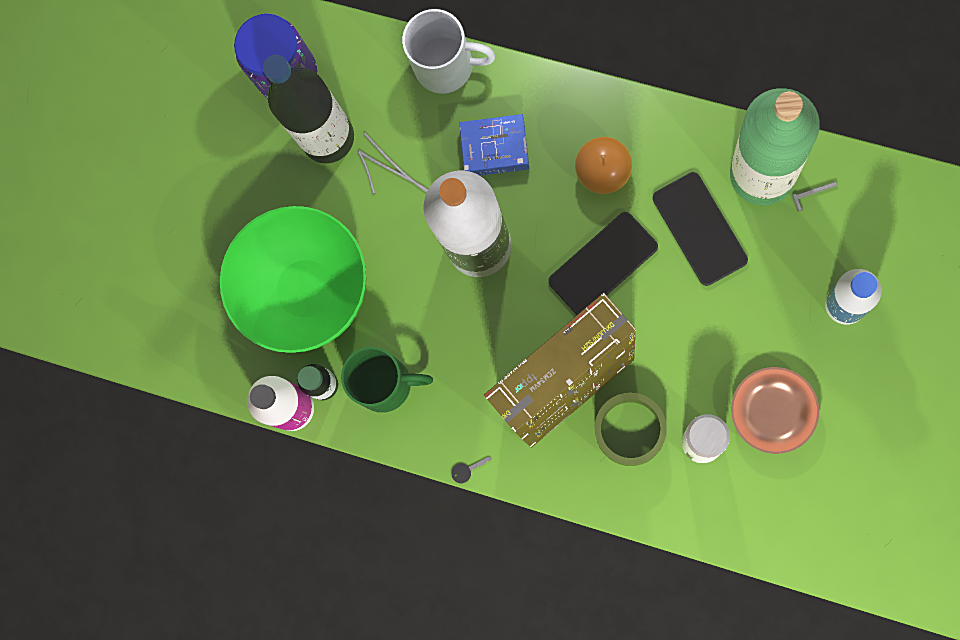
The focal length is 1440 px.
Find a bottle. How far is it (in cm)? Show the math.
Location: (308, 111)
Edges: (283, 125), (327, 89)
Apparent span = √((327 − 283)² + (125 − 89)²) = 57 px
Real span ≈ 7.1 cm
Distance from the camera = focal length × real span ÷ apparent span = 1440 × 7.1 ÷ 57 = 179.4 cm
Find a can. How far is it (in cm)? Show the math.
Location: (705, 438)
Edges: (695, 461), (717, 417)
Apparent span = √((717 − 695)² + (461 − 417)²) = 49 px
Real span ≈ 6.0 cm
Distance from the camera = focal length × real span ÷ apparent span = 1440 × 6.0 ÷ 49 = 176.3 cm
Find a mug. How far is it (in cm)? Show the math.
Location: (378, 379)
Edges: (345, 362), (406, 397)
Apparent span = √((406 − 345)² + (397 − 362)²) = 70 px
Real span ≈ 9.3 cm
Distance from the camera = focal length × real span ÷ apparent span = 1440 × 9.3 ÷ 70 = 191.3 cm
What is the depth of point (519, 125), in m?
1.939
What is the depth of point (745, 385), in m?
1.868
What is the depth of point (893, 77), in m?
2.727
